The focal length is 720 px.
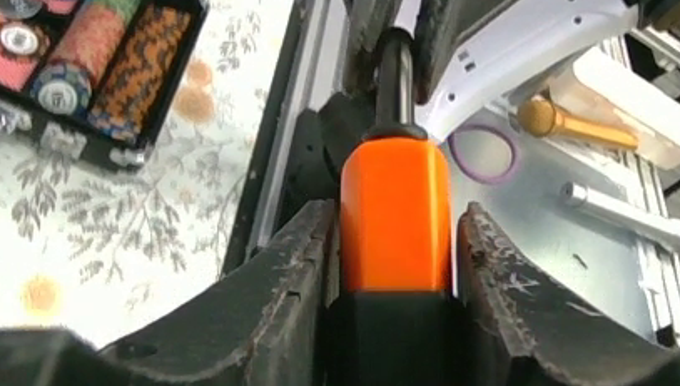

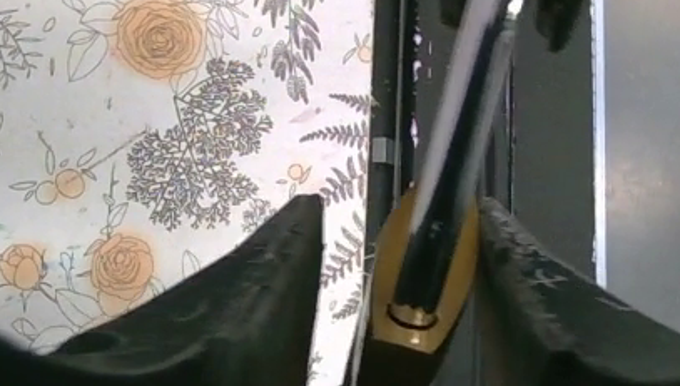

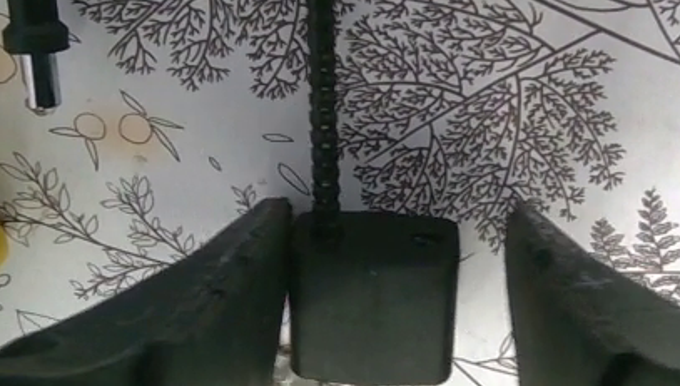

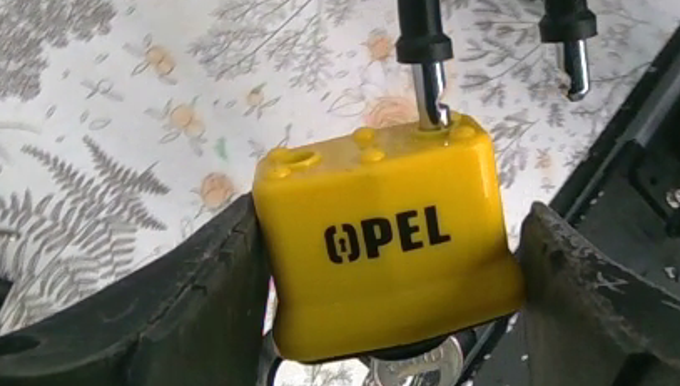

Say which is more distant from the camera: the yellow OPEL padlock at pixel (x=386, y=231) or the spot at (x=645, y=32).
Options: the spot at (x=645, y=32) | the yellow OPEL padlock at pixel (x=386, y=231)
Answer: the spot at (x=645, y=32)
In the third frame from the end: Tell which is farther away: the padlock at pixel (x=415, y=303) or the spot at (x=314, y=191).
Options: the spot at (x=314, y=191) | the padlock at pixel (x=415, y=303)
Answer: the spot at (x=314, y=191)
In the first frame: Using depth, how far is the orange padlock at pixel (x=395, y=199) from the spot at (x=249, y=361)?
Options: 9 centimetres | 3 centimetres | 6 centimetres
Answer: 6 centimetres
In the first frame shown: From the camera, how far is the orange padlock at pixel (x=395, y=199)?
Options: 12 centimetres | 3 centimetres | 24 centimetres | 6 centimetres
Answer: 12 centimetres
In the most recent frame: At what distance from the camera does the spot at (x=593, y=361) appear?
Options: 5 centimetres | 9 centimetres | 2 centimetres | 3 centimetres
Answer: 9 centimetres
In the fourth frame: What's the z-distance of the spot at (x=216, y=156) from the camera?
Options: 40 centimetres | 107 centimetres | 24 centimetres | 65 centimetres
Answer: 40 centimetres
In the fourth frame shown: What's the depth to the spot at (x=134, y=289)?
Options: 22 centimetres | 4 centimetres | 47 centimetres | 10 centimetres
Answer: 10 centimetres
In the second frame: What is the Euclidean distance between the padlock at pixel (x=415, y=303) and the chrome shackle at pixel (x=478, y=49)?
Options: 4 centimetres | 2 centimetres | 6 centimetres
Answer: 4 centimetres
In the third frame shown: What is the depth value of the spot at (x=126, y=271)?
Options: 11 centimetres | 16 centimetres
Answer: 16 centimetres
